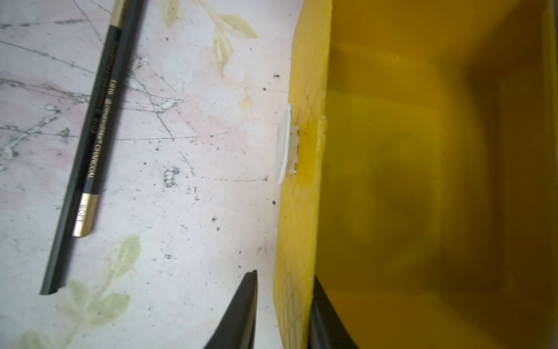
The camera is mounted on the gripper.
**The point at (466, 147) further away than the point at (145, 317)? Reply YES or NO.**
YES.

**If I'm looking through this camera, how far away is the point at (60, 142) (inches)?**
4.7

**What's the camera depth reading for the point at (497, 279) (inches)?**
6.0

**what is distance between the point at (220, 110) and the point at (497, 279)
Give it in inches.**
9.6

**Which would the camera see as farther away: the point at (458, 102) or the point at (153, 154)?**
point at (458, 102)

**Please give distance of the point at (153, 154) from the point at (60, 142). Give it in inches.**
2.1

**What's the depth to the point at (220, 110) (inches)?**
5.4

